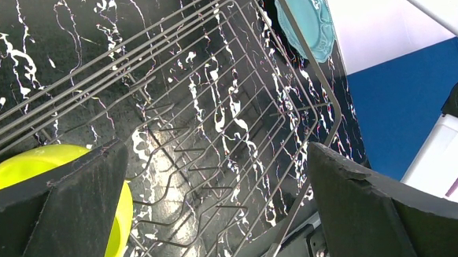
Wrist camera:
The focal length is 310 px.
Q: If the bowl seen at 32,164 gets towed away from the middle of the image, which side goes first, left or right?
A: left
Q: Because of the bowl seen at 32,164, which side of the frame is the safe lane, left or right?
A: right
